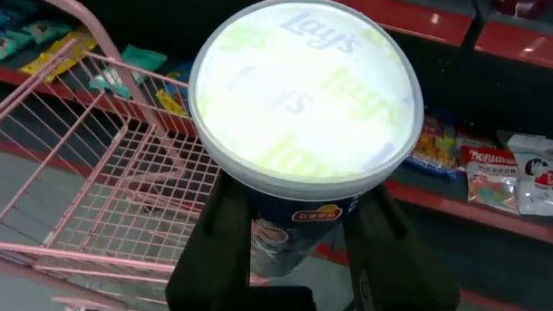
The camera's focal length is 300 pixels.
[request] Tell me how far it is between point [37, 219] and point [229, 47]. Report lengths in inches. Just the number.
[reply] 56.7
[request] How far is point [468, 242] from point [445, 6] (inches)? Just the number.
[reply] 38.9
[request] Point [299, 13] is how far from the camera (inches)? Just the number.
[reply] 3.1
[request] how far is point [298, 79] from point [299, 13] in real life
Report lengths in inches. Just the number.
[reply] 0.9
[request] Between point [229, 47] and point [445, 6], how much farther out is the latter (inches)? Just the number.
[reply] 14.1
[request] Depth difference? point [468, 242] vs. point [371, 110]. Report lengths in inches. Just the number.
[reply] 40.9
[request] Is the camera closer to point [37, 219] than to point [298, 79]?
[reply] No.
